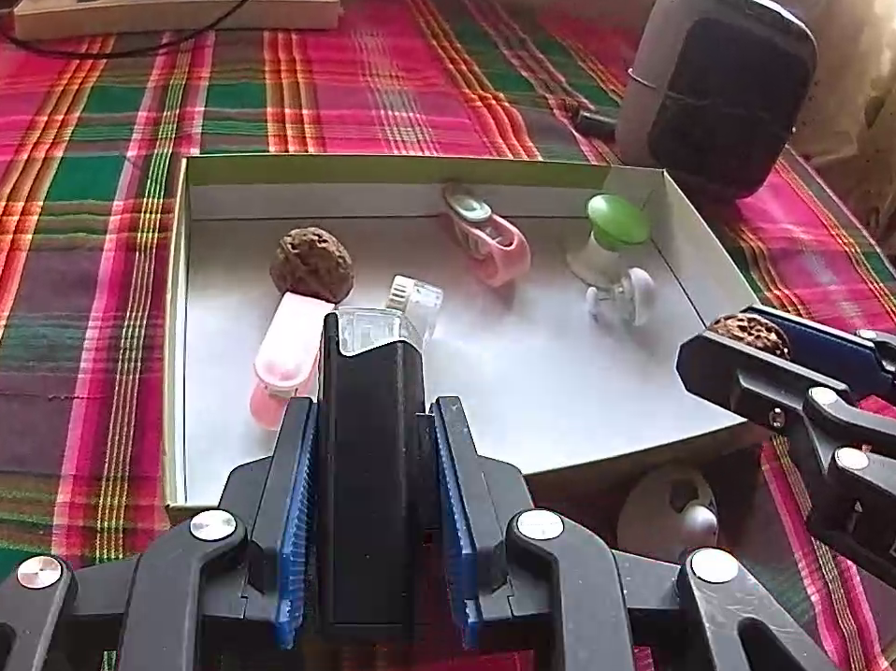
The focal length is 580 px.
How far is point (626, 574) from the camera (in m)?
0.069
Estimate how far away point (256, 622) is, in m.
0.064
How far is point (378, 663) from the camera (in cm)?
13.9
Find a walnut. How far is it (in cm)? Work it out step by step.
Location: (312, 264)
Edge pixels: (275, 255), (354, 270)
Span in the image = sqrt((354 - 275)**2 + (270 - 255)**2) = 80 px
True span ~ 2.9 cm
Depth = focal length * true span / span in the image = 580 * 2.9 / 80 = 21.0 cm
